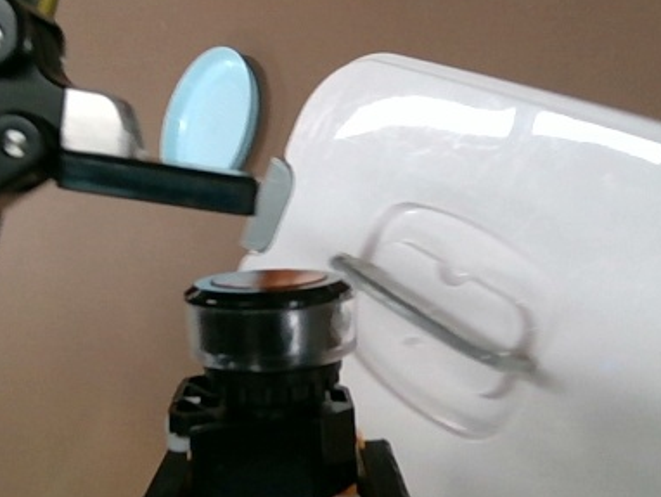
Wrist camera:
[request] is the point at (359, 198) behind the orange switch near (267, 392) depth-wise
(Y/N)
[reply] Y
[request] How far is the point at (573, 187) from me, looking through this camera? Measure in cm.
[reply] 29.6 centimetres
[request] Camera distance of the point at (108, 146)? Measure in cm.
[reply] 13.7 centimetres
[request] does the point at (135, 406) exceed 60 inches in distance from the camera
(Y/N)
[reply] N
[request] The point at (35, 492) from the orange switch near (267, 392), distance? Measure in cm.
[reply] 98.3 centimetres
